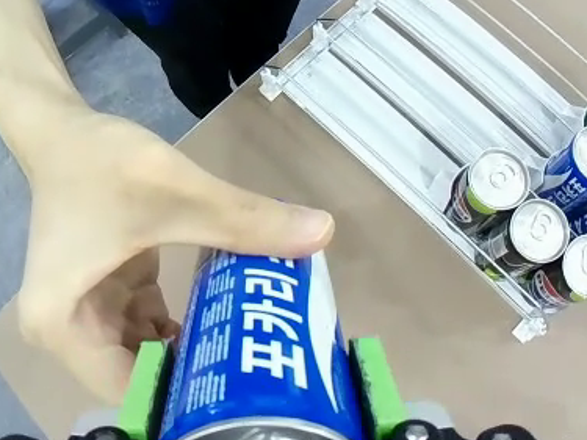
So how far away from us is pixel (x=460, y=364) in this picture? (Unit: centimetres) 52.1
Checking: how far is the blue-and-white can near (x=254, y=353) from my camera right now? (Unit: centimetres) 12.4
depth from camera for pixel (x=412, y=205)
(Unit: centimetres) 55.0
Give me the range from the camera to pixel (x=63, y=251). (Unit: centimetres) 19.6
